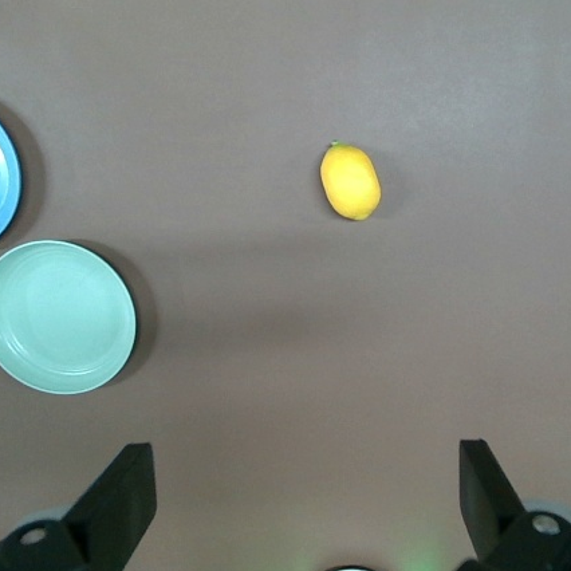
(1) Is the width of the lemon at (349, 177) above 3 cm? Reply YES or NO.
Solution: YES.
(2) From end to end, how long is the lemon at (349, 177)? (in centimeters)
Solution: 8.8 cm.
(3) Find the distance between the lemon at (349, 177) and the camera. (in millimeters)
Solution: 555 mm.
